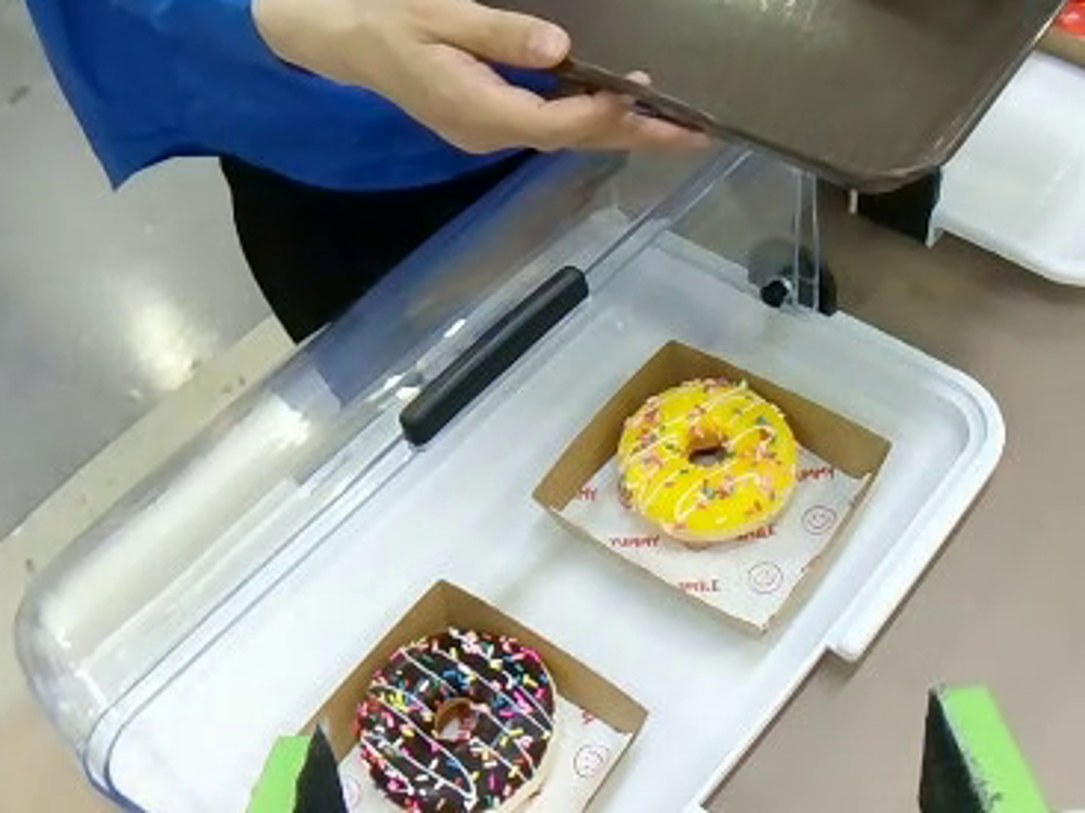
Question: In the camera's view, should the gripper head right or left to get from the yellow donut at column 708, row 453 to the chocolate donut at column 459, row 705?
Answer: Left.

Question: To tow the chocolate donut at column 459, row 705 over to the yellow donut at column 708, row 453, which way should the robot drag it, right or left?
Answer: Right.

